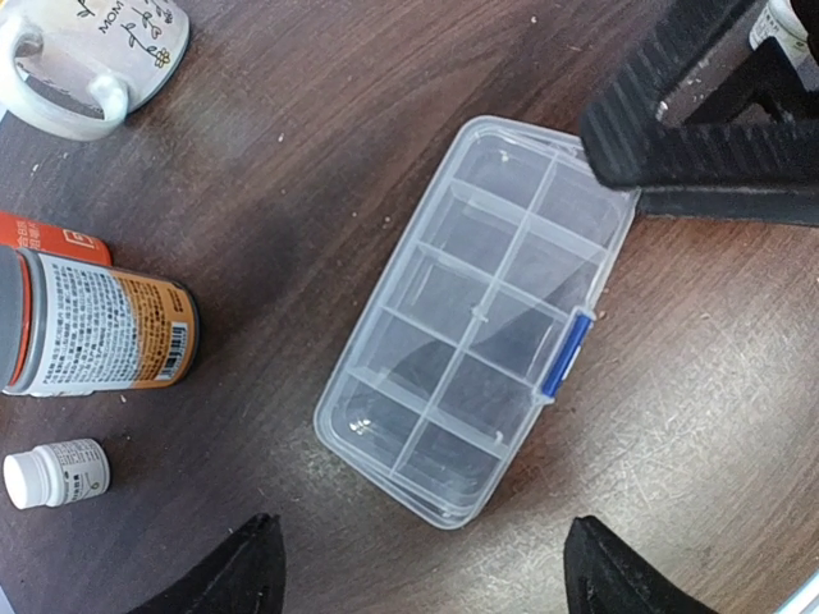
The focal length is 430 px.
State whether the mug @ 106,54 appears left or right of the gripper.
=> From what I can see, left.
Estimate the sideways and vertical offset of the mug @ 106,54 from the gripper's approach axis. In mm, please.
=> Move 172 mm to the left and 152 mm up.
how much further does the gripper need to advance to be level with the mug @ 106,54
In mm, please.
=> 139 mm ahead.
